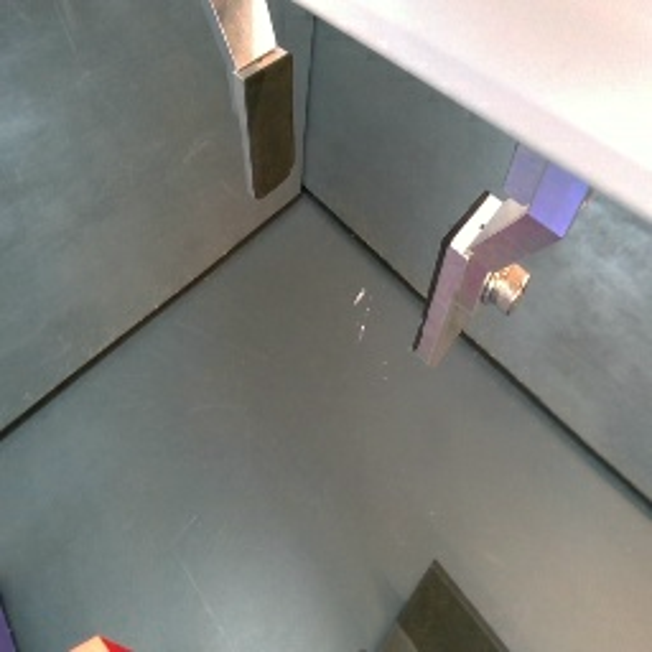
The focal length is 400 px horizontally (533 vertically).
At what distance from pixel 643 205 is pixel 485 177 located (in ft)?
0.979

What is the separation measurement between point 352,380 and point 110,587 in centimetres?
20.4

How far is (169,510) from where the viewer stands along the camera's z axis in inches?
11.14

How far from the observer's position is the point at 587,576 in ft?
0.868

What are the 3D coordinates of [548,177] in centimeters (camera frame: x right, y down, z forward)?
(5.1, -2.5, 8.7)

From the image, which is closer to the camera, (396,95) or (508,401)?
(508,401)

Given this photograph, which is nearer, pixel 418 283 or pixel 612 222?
pixel 612 222

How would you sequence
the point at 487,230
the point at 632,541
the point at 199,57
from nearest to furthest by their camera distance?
1. the point at 487,230
2. the point at 632,541
3. the point at 199,57

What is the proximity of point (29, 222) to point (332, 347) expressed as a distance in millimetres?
252

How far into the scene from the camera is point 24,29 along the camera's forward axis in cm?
30.2

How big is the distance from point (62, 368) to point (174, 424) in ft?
0.328

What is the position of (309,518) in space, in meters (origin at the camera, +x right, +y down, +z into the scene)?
(-0.006, 0.101, 0.282)

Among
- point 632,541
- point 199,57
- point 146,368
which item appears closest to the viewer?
point 632,541

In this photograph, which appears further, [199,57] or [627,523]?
[199,57]

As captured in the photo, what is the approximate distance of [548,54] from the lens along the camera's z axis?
63 millimetres

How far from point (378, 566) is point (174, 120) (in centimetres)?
32.6

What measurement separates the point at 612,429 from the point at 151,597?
1.106 ft

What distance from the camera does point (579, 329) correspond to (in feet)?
0.988

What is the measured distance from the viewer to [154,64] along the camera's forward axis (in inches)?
13.74

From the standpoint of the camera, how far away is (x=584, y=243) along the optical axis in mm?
292

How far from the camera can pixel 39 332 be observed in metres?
0.312

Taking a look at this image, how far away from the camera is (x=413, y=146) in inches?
14.47

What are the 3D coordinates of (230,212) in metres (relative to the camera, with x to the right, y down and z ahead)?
(-0.086, -0.086, 0.391)
